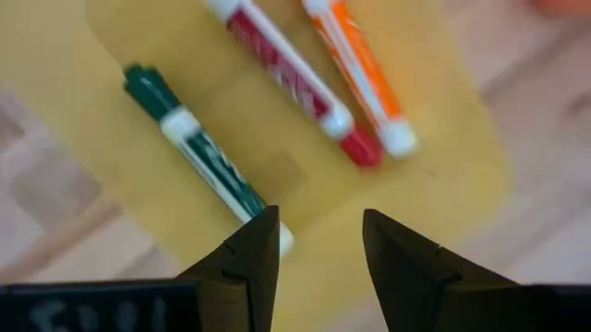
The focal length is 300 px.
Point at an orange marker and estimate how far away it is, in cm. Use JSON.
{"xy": [359, 68], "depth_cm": 14.7}
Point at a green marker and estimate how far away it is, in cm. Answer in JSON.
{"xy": [199, 151], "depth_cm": 15.0}
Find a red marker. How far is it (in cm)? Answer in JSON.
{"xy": [300, 88], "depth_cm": 14.8}
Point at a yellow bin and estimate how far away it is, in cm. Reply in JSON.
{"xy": [443, 203], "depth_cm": 19.5}
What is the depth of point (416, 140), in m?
0.180
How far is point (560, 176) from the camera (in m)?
0.199
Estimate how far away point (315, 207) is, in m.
0.184
